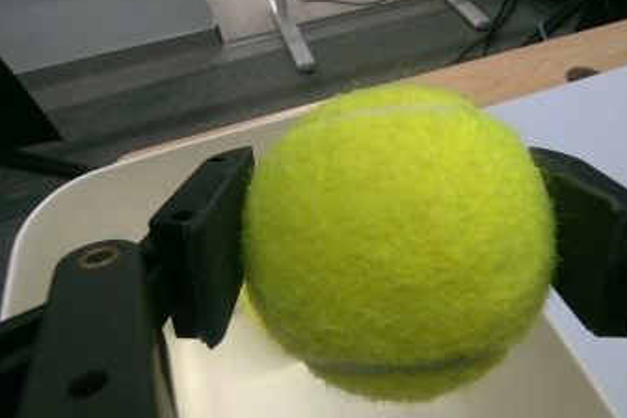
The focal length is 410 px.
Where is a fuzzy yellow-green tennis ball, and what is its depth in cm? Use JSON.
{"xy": [399, 233], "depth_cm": 7.4}
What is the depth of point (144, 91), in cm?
150.8
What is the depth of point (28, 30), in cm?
146.2
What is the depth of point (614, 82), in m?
0.46
